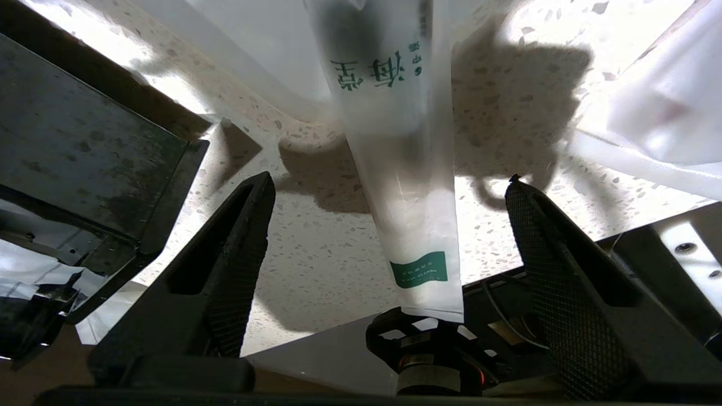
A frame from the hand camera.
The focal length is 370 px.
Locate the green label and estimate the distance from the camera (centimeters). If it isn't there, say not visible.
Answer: [421, 270], 18 cm
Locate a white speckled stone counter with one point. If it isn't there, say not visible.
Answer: [507, 101]
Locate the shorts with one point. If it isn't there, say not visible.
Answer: not visible
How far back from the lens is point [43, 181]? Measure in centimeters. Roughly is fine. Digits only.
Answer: 9
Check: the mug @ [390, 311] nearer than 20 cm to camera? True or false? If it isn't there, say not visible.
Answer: not visible
